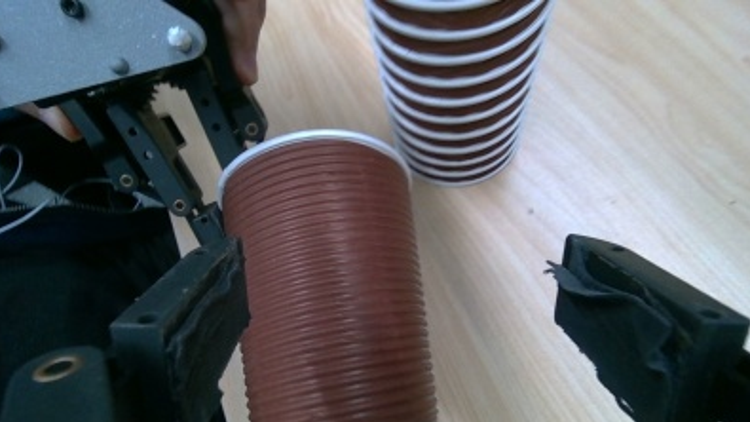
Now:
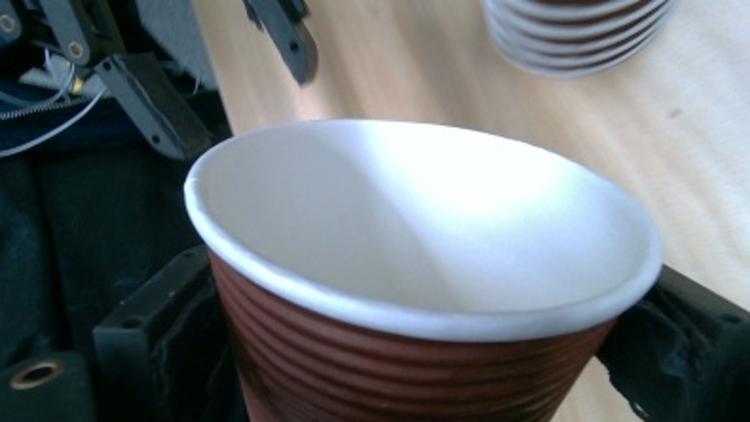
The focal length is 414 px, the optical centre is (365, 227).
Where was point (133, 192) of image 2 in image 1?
[59, 292]
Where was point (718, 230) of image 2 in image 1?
hidden
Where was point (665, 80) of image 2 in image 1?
[521, 189]
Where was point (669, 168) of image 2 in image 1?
[535, 249]
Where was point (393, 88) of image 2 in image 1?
hidden
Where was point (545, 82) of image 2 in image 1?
[440, 191]
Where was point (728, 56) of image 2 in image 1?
[555, 174]
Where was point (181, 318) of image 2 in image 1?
on the gripper
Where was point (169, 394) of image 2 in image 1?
on the gripper
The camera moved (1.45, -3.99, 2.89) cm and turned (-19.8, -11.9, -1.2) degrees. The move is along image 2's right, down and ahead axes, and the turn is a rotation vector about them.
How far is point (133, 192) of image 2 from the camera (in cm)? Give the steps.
Same point in image 1: (59, 292)
Lens distortion: small
Without the rotation = (59, 292) rotated by (19.8, 11.9, 1.2) degrees = (175, 143)
Parallax in y = 143 - 192 = -49 px
Pixels from centre = 143 - 227 = -84 px
Depth = (focal length × move down - pixels from centre × move ahead) / parallax = (414 × (-3.99) - (-84) × 2.89) / (-49) = (-1651.86 - (-242.76)) / (-49) = -1409.1 / (-49) = 28.8 cm
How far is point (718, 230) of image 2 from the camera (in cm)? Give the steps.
Same point in image 1: hidden, so can't triangulate
Depth ≈ 18.5 cm
